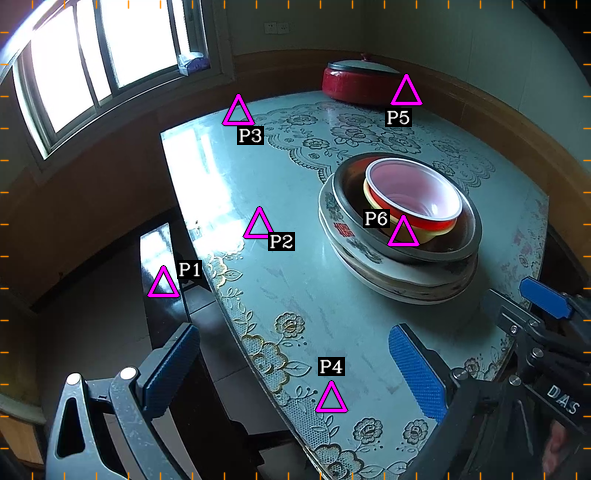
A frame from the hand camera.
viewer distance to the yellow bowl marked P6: 20.7 cm
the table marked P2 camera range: 31.5 cm
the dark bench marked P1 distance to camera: 66.0 cm
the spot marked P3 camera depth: 64.9 cm
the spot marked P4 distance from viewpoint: 18.0 cm
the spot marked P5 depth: 58.6 cm
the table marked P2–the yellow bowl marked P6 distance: 19.3 cm
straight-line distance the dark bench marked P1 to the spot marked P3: 63.3 cm
